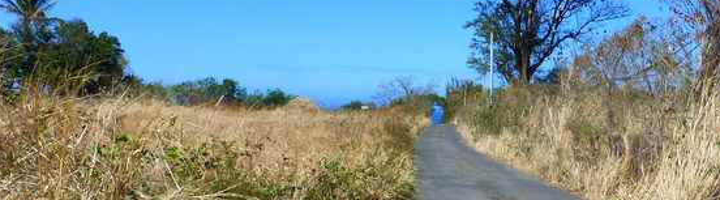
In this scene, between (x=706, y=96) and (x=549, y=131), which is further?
(x=549, y=131)

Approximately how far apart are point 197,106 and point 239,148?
8.58ft

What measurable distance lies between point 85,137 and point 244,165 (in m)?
3.46

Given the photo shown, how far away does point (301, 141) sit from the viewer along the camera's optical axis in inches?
571

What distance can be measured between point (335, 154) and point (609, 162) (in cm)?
405

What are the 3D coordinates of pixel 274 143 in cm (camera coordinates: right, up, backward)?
(-110, -56, -1237)

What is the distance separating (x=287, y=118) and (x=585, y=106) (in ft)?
33.5

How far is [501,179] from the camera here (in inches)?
615

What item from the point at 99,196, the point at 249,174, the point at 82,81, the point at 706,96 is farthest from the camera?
the point at 706,96

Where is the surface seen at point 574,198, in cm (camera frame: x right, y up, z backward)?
(307, -140, -1319)

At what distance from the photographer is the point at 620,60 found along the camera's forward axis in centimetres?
1471

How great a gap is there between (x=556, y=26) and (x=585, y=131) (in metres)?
30.3

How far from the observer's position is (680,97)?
1196 cm

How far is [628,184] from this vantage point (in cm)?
1244

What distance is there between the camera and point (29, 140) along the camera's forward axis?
554 cm

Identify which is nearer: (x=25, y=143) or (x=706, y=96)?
(x=25, y=143)

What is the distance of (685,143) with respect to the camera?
10896mm

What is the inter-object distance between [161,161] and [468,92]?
141 feet

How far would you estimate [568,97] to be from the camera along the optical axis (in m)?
18.1

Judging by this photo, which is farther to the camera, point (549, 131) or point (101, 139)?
point (549, 131)

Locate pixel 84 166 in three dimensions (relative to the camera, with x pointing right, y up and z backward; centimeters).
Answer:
(-159, -39, -560)

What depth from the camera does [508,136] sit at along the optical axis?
23.3m

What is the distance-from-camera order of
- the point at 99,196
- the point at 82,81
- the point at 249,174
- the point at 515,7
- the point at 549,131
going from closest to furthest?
the point at 99,196 < the point at 82,81 < the point at 249,174 < the point at 549,131 < the point at 515,7
